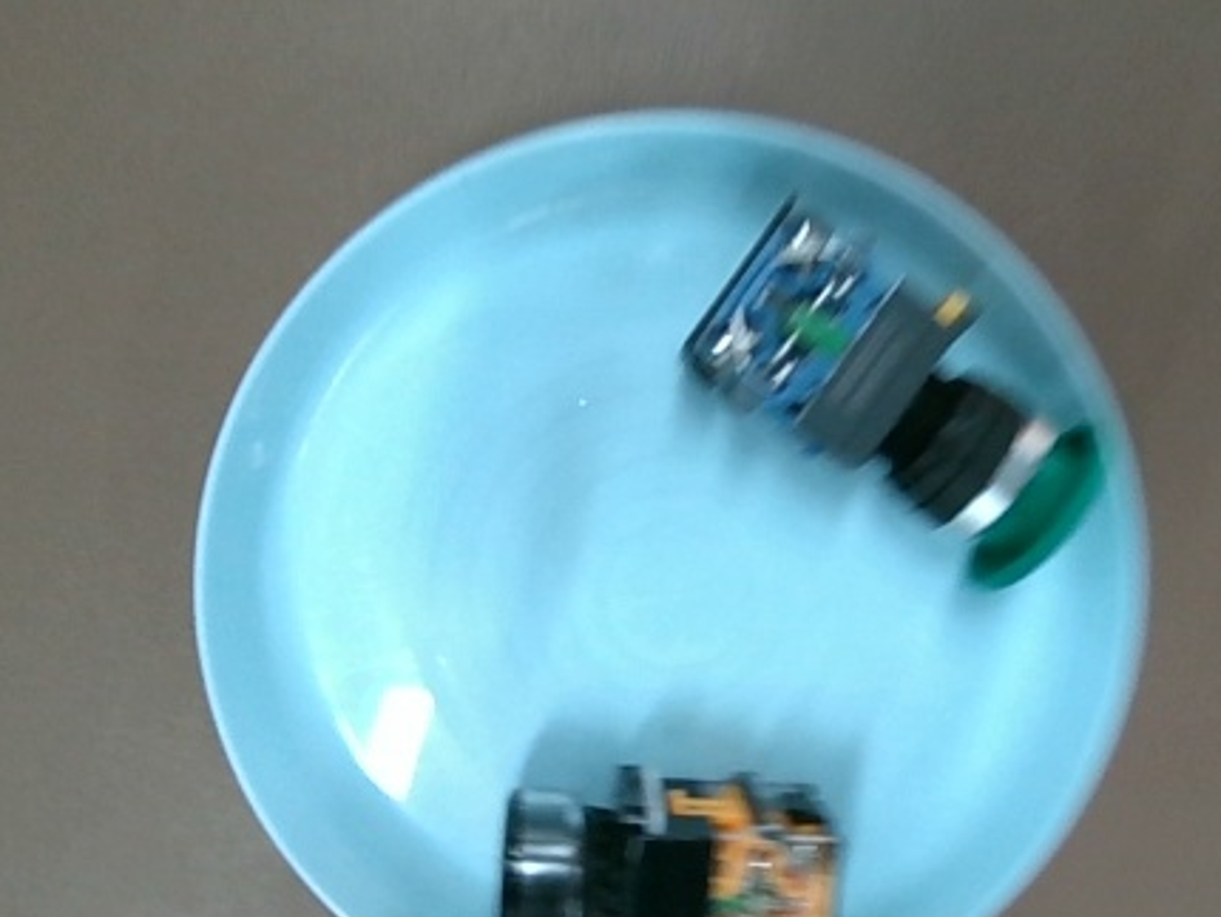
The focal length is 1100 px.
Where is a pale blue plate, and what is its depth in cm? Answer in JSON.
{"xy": [498, 555], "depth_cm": 22.7}
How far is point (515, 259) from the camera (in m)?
0.215
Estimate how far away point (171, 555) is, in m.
0.224
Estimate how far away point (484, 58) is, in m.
0.212
